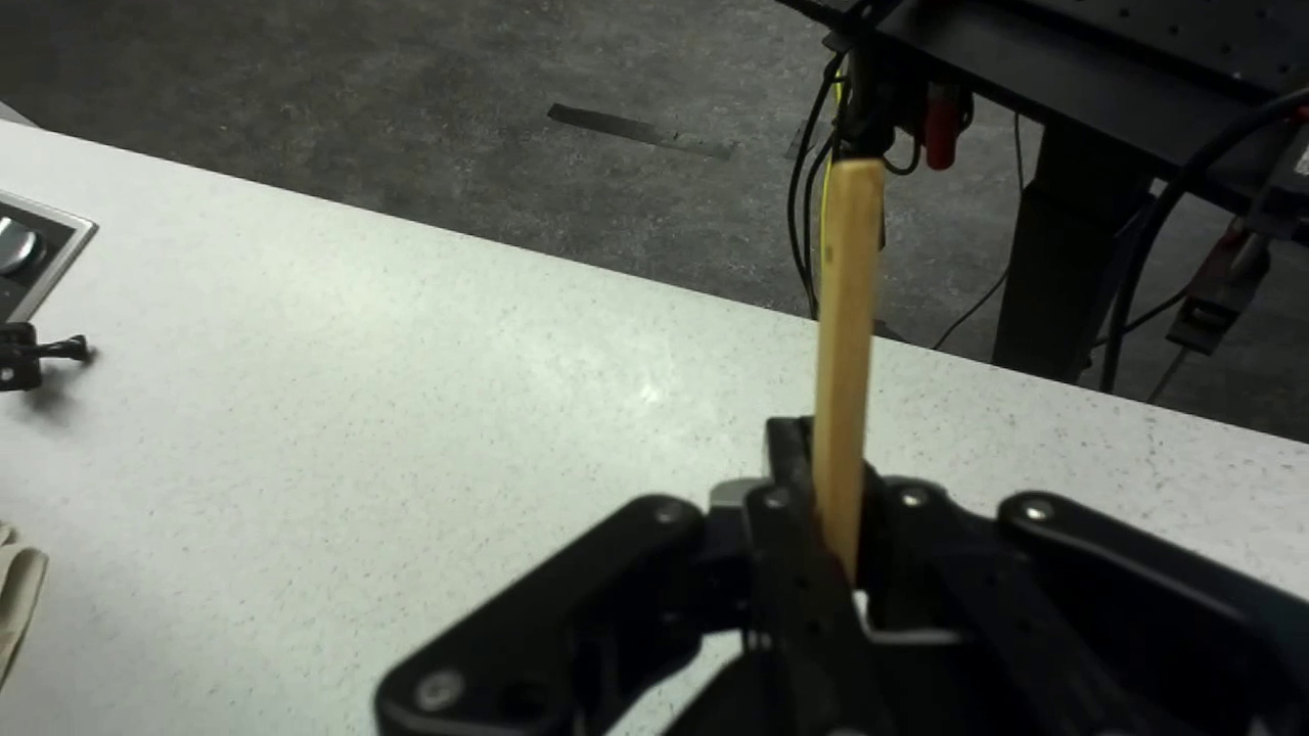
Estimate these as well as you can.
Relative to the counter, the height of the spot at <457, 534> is 0.0 cm.
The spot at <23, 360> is 2.4 cm above the counter.
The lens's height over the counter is 31.0 cm.
